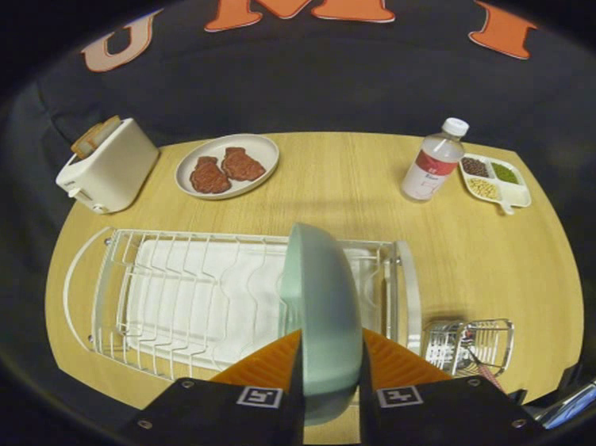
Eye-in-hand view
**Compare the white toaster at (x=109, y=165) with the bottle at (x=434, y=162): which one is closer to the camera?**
The closer one is the bottle.

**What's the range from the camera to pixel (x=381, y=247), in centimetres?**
Roughly 33.1 centimetres from the viewpoint.

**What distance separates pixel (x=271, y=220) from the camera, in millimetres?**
Looks like 395 millimetres.

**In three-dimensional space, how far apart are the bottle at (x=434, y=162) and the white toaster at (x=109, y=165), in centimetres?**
About 52.1 centimetres apart.

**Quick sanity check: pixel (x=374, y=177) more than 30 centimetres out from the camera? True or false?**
true

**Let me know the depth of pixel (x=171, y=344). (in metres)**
I'd say 0.299 metres.

